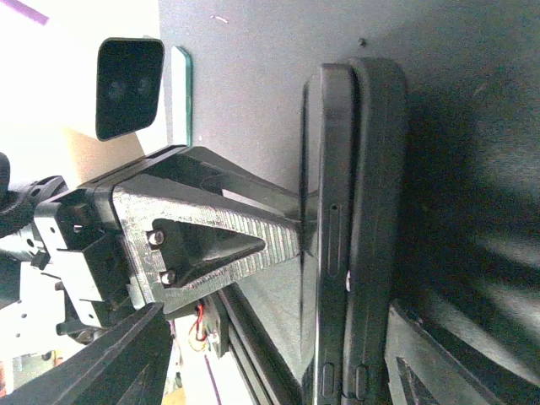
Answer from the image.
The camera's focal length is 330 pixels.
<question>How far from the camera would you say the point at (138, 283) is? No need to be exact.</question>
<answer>~15 cm</answer>
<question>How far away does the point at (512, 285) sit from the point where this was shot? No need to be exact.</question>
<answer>~8 cm</answer>
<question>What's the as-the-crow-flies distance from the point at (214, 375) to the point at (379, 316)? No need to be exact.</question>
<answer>~42 cm</answer>
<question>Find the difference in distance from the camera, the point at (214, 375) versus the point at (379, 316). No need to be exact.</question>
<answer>~35 cm</answer>
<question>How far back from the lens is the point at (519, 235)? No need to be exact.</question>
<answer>~8 cm</answer>
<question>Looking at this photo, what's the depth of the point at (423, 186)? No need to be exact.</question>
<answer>~10 cm</answer>
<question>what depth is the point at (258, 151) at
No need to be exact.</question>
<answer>~22 cm</answer>
